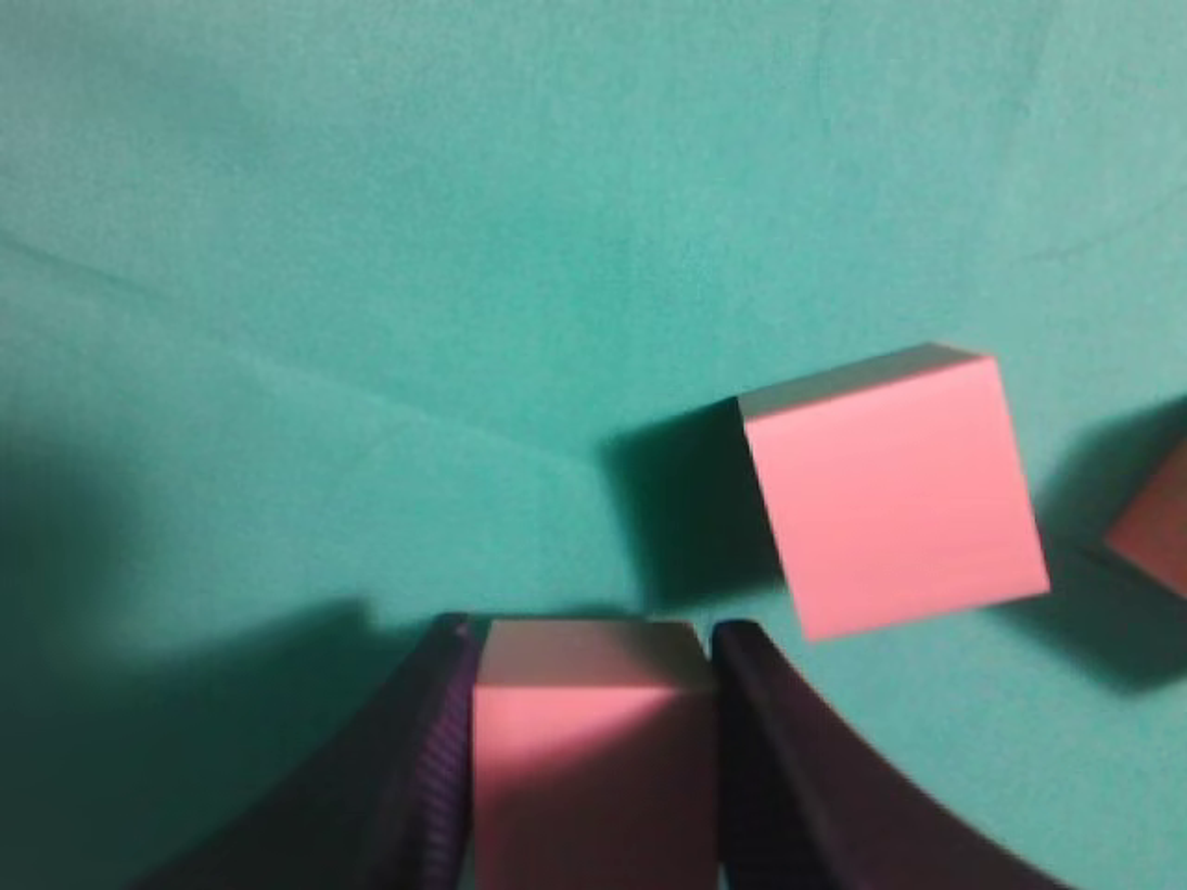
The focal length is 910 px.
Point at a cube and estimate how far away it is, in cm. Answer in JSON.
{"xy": [894, 486], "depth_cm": 11.2}
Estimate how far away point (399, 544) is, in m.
0.153
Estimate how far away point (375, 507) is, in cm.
15.3
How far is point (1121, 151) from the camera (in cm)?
13.0
